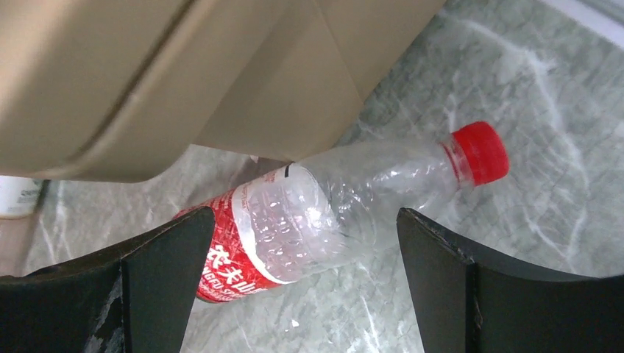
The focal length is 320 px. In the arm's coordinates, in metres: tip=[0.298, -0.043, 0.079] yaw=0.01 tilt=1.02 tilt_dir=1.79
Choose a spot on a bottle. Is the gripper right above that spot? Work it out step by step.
Bottle: at (304, 220)
Spot straight below the gripper: (308, 215)
Gap right in the image ~ -0.002 m
Gap up in the image ~ -0.002 m
Image right, in the arm's axes = (cos(yaw), sin(yaw)) = (cos(0.01), sin(0.01)) = (1.000, 0.010)
Image up, in the arm's axes = (-sin(yaw), cos(yaw)) = (-0.010, 1.000)
Move = gap right * image right + gap up * image up = -0.002 * (1.000, 0.010) + (-0.002) * (-0.010, 1.000) = (-0.002, -0.002) m
Target = tip + move = (0.298, -0.043) + (-0.002, -0.002) = (0.296, -0.045) m
Length of the move = sqrt((-0.002)**2 + (-0.002)**2) = 0.003 m
Lined up (within 0.02 m)? 0.003 < 0.02, so yes
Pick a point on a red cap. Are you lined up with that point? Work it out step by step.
Red cap: at (477, 139)
Spot straight below the gripper: (308, 215)
Gap right in the image ~ 0.079 m
Gap up in the image ~ 0.038 m
Image right, in the arm's axes = (cos(yaw), sin(yaw)) = (cos(0.01), sin(0.01)) = (1.000, 0.010)
Image up, in the arm's axes = (-sin(yaw), cos(yaw)) = (-0.010, 1.000)
Move = gap right * image right + gap up * image up = 0.079 * (1.000, 0.010) + 0.038 * (-0.010, 1.000) = (0.079, 0.039) m
Target = tip + move = (0.298, -0.043) + (0.079, 0.039) = (0.377, -0.004) m
Length of the move = sqrt(0.079**2 + 0.039**2) = 0.088 m
Lined up (within 0.02 m)? 0.088 >= 0.02, so no
